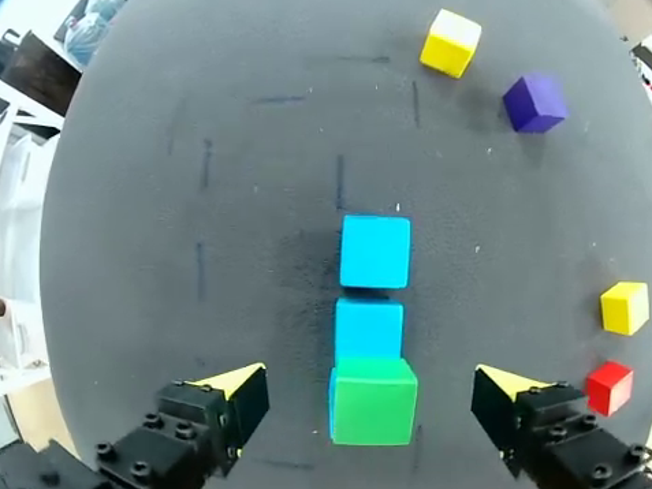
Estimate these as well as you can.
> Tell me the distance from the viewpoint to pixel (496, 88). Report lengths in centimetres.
16
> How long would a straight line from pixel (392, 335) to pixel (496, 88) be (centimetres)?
18
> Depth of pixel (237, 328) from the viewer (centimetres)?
16
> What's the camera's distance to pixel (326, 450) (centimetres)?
15
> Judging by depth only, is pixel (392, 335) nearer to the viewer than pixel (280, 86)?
Yes.
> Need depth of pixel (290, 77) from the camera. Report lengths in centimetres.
17
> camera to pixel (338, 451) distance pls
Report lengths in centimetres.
15
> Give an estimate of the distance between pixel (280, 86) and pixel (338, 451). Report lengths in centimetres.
24
